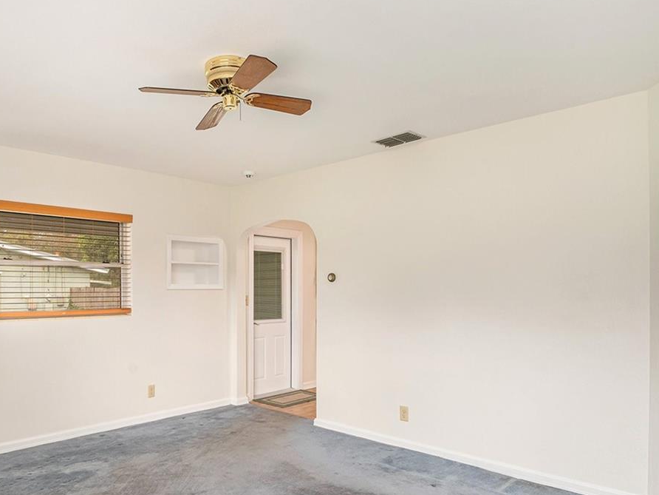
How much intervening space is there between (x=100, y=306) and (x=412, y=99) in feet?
10.8

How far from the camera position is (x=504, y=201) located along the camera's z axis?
4.02 metres

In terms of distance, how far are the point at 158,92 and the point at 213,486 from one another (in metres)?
2.54

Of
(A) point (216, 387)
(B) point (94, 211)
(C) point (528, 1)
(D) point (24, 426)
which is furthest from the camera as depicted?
(A) point (216, 387)

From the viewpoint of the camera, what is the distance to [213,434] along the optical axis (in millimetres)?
4474

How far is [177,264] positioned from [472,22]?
381 cm

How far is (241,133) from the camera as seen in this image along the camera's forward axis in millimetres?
3868

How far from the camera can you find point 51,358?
4.08m

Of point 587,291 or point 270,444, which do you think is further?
point 270,444

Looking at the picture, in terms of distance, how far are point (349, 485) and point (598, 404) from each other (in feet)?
5.59

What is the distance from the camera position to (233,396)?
5.71 m

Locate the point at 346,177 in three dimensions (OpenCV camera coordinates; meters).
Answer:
(0.11, -0.64, 4.93)

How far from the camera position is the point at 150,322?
4.93 m

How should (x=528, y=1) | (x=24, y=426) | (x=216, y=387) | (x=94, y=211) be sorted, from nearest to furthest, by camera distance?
1. (x=528, y=1)
2. (x=24, y=426)
3. (x=94, y=211)
4. (x=216, y=387)

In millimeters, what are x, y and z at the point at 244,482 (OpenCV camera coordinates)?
(-606, 1654, 3376)

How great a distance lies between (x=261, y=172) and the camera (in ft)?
17.1

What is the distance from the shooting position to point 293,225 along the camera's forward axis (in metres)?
6.69

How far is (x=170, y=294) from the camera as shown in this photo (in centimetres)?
515

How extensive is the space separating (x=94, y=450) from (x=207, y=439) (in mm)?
974

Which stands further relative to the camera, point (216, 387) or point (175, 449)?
point (216, 387)

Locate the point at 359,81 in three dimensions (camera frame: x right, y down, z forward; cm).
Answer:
(14, -94, 305)

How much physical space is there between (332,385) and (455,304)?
1.49m

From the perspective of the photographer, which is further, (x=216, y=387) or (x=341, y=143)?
(x=216, y=387)
